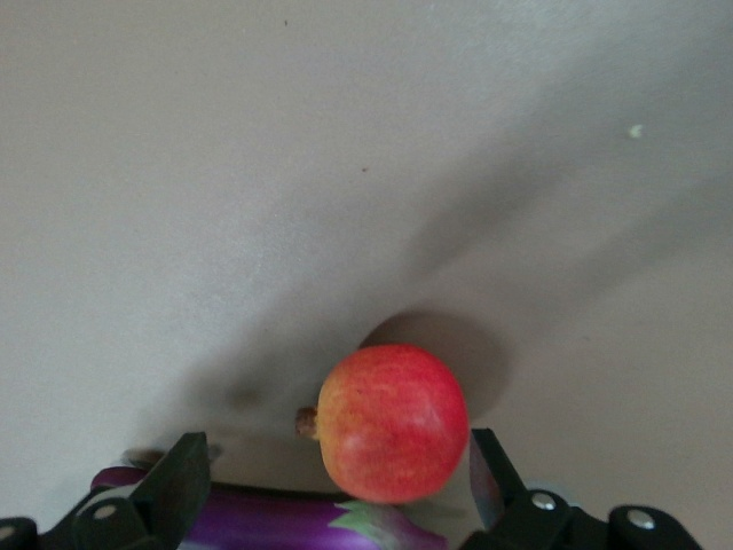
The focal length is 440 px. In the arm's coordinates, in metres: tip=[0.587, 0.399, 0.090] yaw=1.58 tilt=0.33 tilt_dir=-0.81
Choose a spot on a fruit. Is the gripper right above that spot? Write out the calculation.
Fruit: at (392, 424)
Spot straight below the gripper: (372, 365)
Gap right in the picture ≈ 0.014 m
Gap up in the picture ≈ -0.016 m
Picture right, in the arm's axes = (cos(yaw), sin(yaw)) = (cos(1.58), sin(1.58)) = (-0.009, 1.000)
Picture up, in the arm's axes = (-sin(yaw), cos(yaw)) = (-1.000, -0.009)
Move = gap right × picture right + gap up × picture up = 0.014 × (-0.009, 1.000) + (-0.016) × (-1.000, -0.009) = (0.016, 0.014) m
New position = tip + move = (0.587, 0.399) + (0.016, 0.014) = (0.603, 0.413) m
Distance to move = √(0.016² + 0.014²) = 0.021 m
Lined up (within 0.02 m)? 0.021 ≥ 0.02, so no
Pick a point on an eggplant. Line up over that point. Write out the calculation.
Eggplant: at (263, 523)
Spot straight below the gripper: (372, 365)
Gap right in the picture ≈ -0.075 m
Gap up in the picture ≈ -0.132 m
Picture right, in the arm's axes = (cos(yaw), sin(yaw)) = (cos(1.58), sin(1.58)) = (-0.009, 1.000)
Picture up, in the arm's axes = (-sin(yaw), cos(yaw)) = (-1.000, -0.009)
Move = gap right × picture right + gap up × picture up = -0.075 × (-0.009, 1.000) + (-0.132) × (-1.000, -0.009) = (0.133, -0.074) m
New position = tip + move = (0.587, 0.399) + (0.133, -0.074) = (0.720, 0.325) m
Distance to move = √(0.133² + (-0.074)²) = 0.152 m
Lined up to begin with (within 0.02 m)? 0.152 ≥ 0.02, so no
